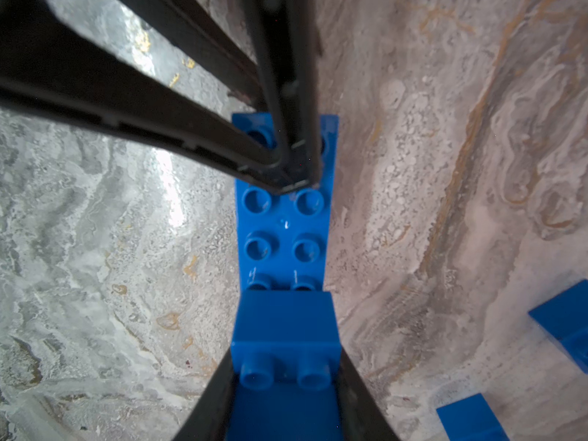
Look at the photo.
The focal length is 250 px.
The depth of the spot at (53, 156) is 112 millimetres.
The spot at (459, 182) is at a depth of 119 millimetres.
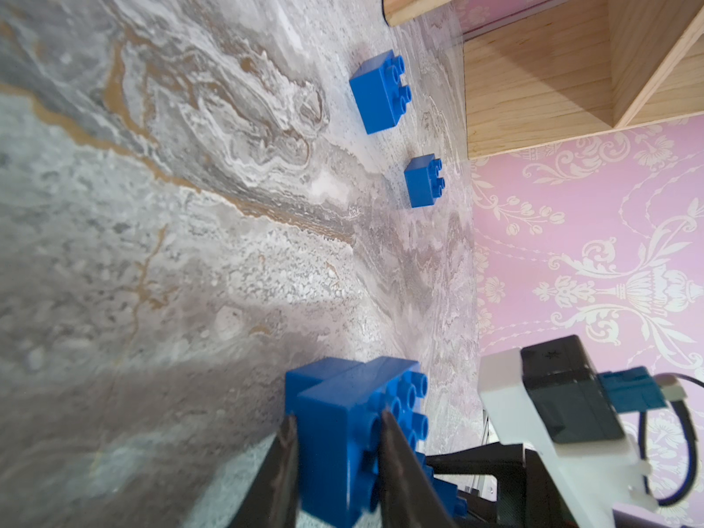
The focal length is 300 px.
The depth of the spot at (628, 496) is 136 millimetres.
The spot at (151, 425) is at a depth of 73 millimetres.
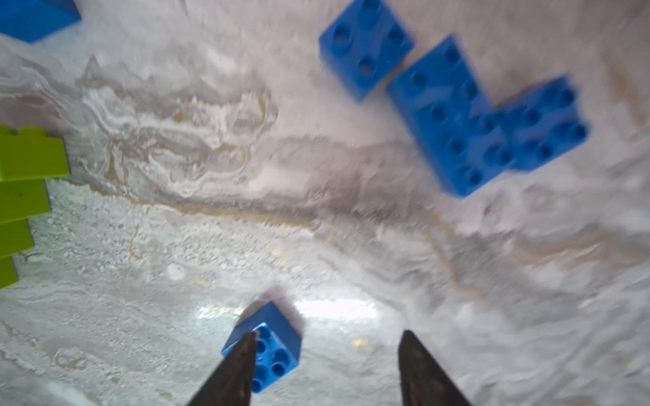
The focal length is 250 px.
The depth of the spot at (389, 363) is 162 millimetres.
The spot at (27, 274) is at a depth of 154 millimetres.
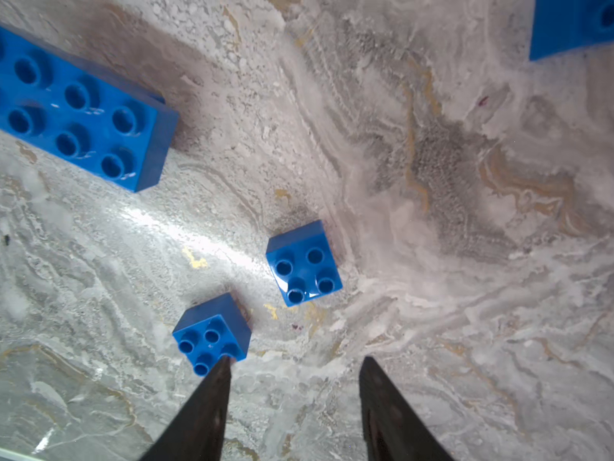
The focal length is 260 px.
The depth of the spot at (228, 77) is 119 millimetres.
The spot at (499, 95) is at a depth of 129 millimetres.
